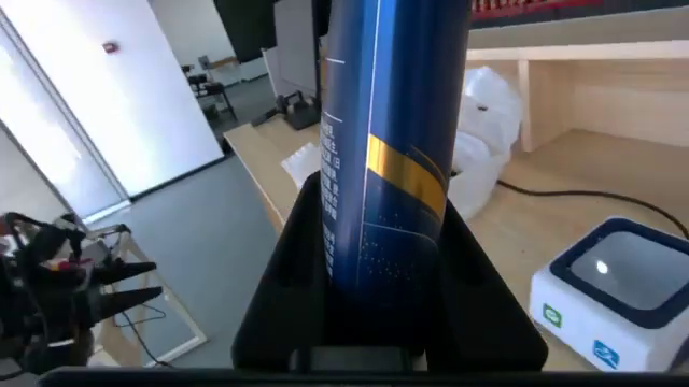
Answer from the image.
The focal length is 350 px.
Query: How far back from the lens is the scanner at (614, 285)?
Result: That's 27.7 cm.
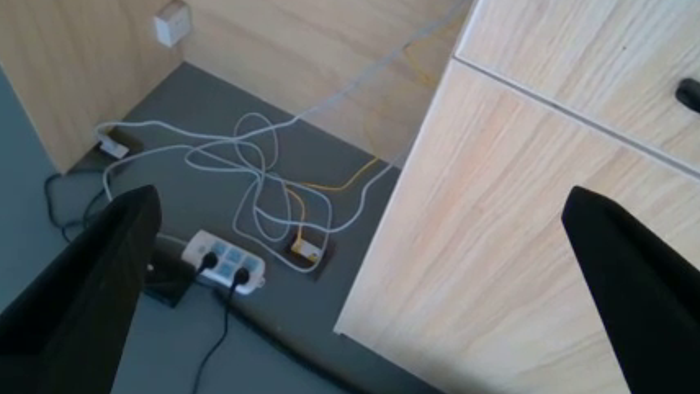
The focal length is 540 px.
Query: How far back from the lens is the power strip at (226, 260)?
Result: That's 103.2 cm.
